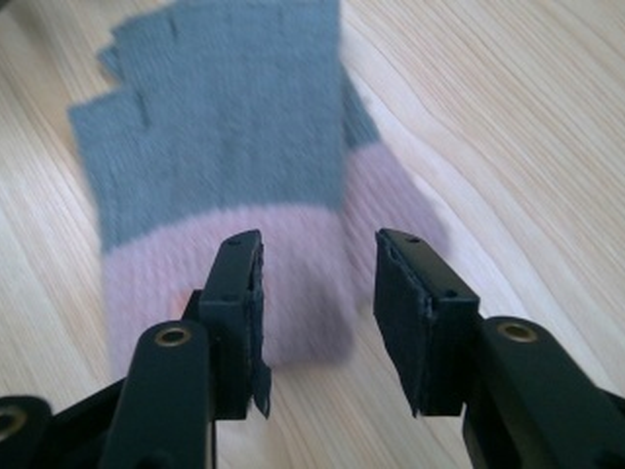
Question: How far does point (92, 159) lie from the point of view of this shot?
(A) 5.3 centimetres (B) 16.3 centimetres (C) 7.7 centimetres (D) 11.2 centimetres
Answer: B

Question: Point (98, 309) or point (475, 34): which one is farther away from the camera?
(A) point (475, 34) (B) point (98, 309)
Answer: A

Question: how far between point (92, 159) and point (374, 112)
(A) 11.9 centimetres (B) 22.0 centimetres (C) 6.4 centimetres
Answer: A

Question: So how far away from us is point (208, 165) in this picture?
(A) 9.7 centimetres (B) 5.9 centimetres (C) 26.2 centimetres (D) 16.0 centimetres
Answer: D

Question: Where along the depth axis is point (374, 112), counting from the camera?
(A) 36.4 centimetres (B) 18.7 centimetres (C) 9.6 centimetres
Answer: B

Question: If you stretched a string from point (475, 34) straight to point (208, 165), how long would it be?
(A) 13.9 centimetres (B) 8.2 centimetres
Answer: A

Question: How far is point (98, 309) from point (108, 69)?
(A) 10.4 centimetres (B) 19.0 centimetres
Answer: A

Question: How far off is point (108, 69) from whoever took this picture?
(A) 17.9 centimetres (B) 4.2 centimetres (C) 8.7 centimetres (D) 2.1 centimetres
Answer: A

